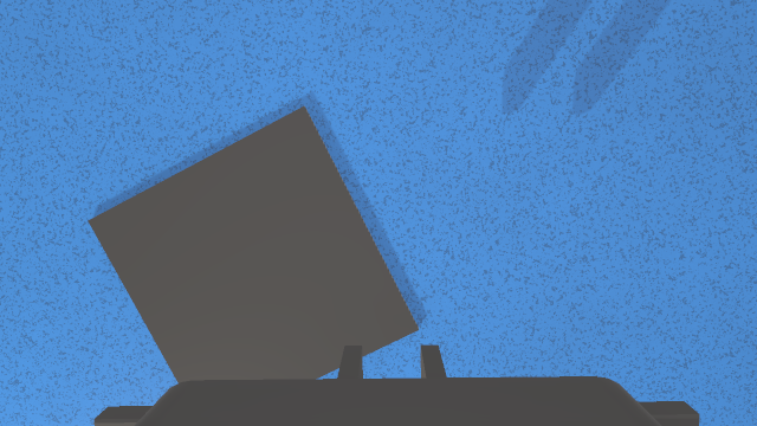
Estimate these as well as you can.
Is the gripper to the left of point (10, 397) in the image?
no
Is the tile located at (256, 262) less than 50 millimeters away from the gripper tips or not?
no
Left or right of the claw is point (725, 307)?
right
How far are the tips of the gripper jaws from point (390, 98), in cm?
around 9.3 centimeters
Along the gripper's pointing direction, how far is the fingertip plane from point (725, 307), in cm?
around 3.7 centimeters
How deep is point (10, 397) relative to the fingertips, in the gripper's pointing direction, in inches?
around 1.7 inches
